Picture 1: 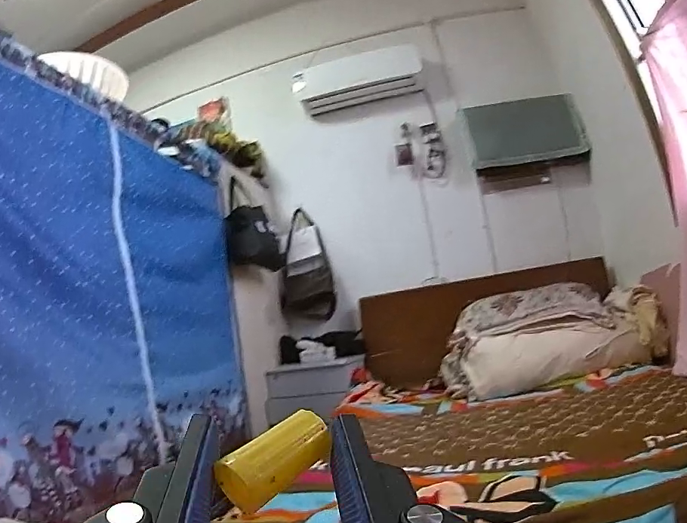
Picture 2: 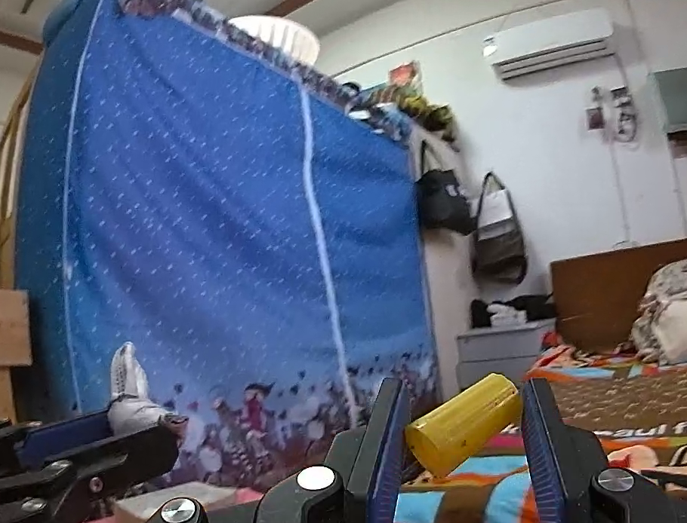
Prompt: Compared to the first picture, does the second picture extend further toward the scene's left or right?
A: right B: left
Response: B

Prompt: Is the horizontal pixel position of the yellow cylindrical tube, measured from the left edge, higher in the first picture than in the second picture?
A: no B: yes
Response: A

